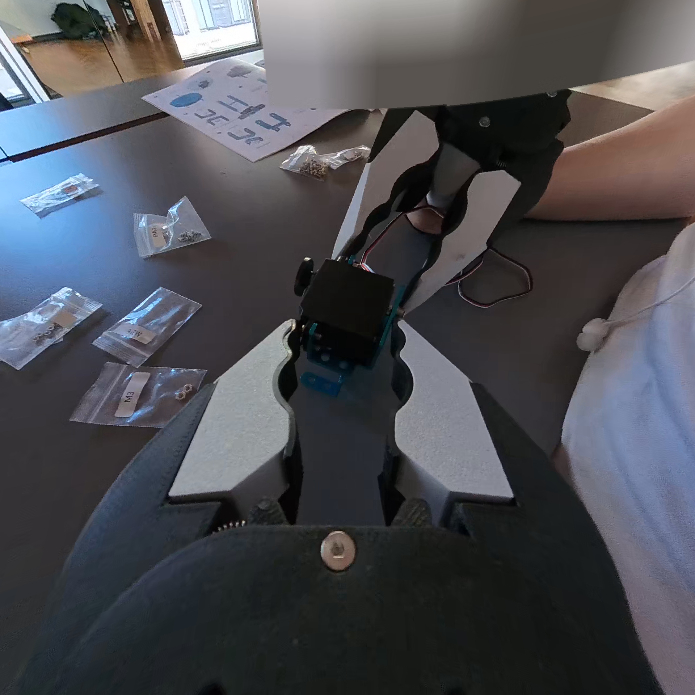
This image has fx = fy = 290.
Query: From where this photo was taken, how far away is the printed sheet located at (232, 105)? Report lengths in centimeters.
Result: Roughly 41.7 centimetres.
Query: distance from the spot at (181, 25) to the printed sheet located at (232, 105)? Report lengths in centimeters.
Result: Somewhere around 361.5 centimetres.
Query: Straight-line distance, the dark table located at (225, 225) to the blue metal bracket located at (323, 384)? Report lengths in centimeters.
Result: Roughly 19.8 centimetres.
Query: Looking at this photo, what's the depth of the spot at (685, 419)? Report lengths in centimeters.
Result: Somewhere near 11.9 centimetres.
